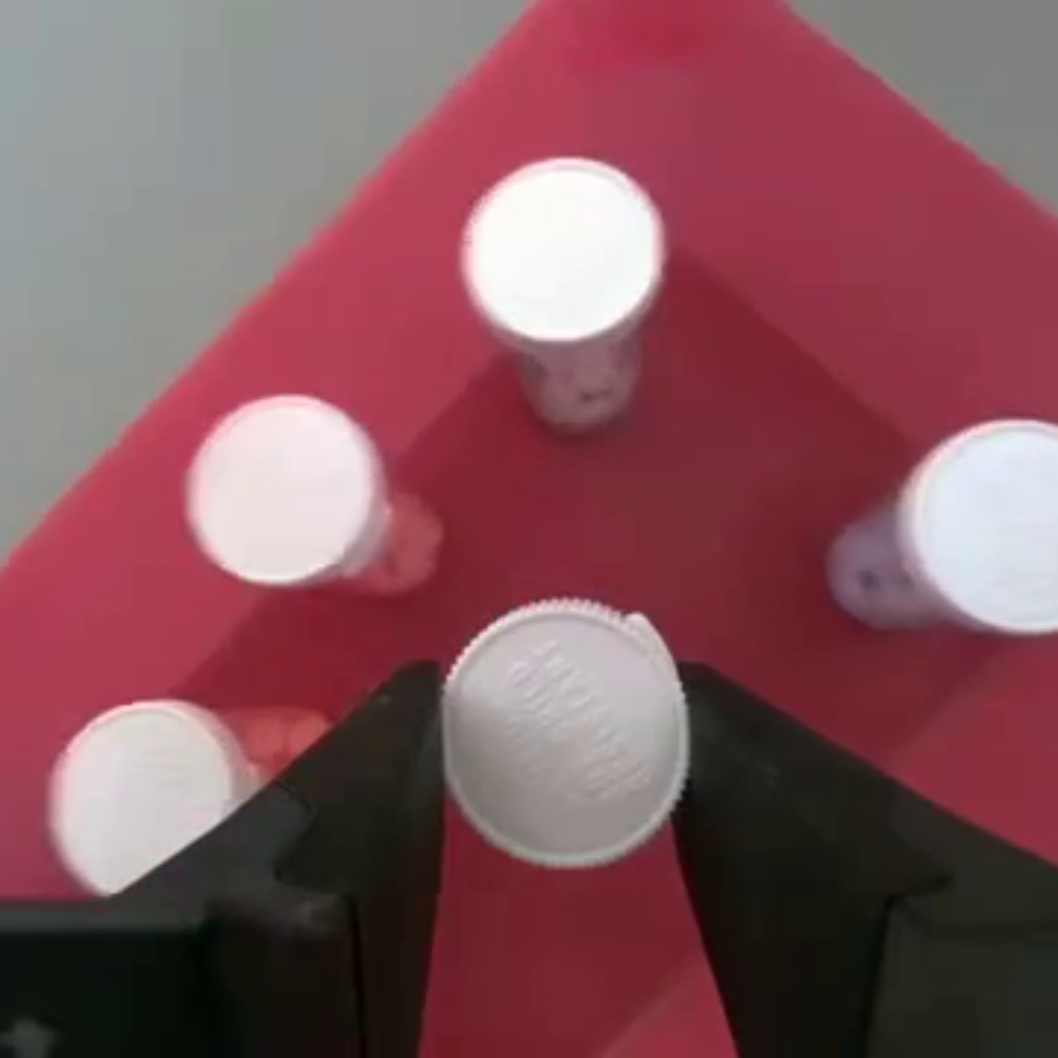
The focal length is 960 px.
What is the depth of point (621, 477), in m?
0.186
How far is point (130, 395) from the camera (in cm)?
20.4
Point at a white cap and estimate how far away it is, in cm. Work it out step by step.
Pixel: (565, 839)
Edges: (565, 601), (565, 868)
Span in pixels = 868 - 601 = 267 px
Real span ≈ 2.7 cm
Distance = focal length × real span / span in pixels = 960 × 2.7 / 267 = 9.7 cm
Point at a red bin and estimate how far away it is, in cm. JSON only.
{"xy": [786, 207], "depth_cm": 15.5}
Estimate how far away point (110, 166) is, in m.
0.212
